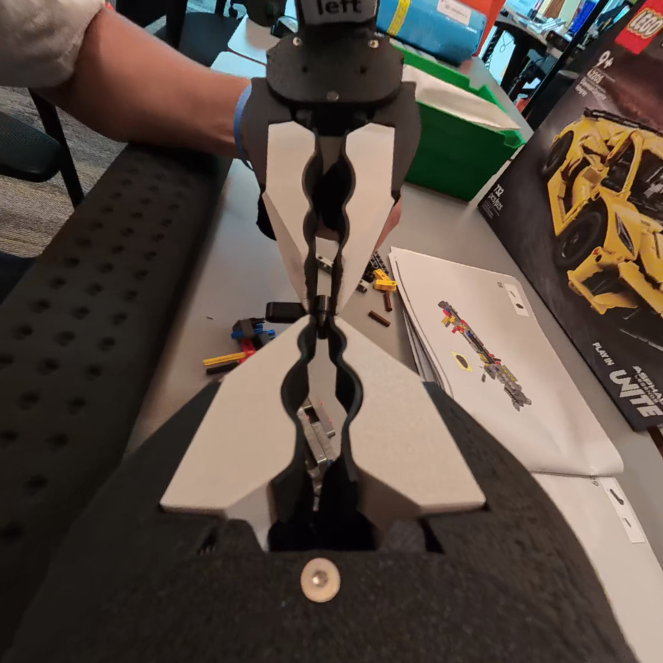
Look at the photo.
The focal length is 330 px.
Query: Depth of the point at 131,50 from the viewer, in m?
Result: 0.295 m
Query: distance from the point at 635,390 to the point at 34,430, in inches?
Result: 20.4 in
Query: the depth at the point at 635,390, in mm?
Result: 354 mm
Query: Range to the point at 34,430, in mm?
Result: 169 mm
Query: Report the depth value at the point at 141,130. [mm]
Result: 325 mm
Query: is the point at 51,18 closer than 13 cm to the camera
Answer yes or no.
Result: No
